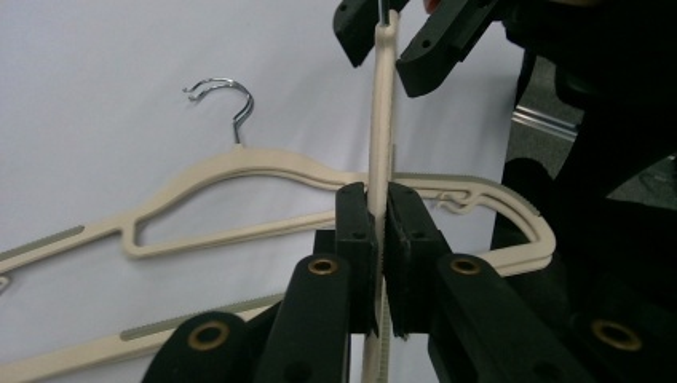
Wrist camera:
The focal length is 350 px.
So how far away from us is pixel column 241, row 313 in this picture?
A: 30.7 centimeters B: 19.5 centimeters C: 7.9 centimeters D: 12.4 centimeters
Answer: B
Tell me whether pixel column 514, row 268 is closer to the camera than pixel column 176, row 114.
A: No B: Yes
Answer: B
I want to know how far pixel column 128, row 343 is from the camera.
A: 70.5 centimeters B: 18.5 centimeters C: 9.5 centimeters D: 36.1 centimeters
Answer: B
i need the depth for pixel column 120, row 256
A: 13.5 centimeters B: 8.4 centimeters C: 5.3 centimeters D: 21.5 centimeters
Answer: D
